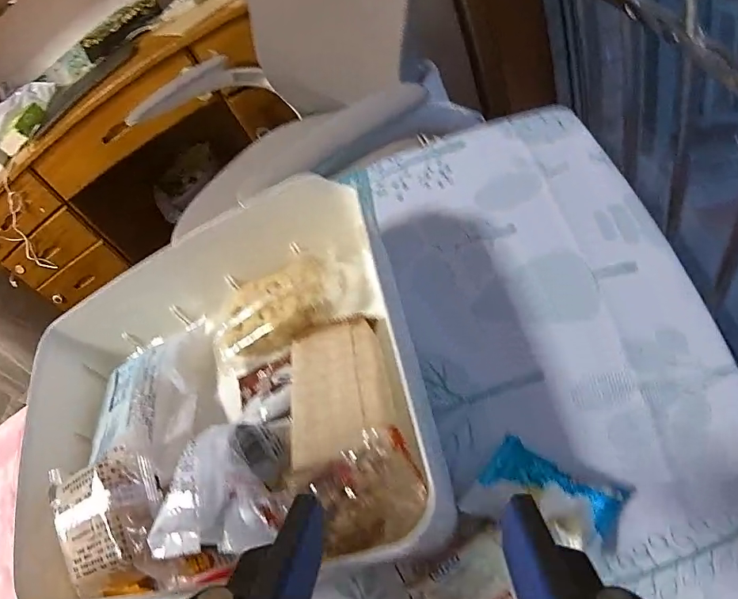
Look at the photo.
Looking at this photo, what's the depth of the point at column 326, row 290, in millimetres? Roughly is fine. Digits only.
344

Judge whether the point at column 504, row 415 lies more than 400 mm away from the camera. Return a boolean.
False

Distance of the point at column 45, row 518 from the lens, in millimetres? Roughly is fine. Digits only.
283

Measure the point at column 540, row 144 to the point at column 45, row 518, straight line. I need it in millimetres. Roughly is fine. Digits only.
501

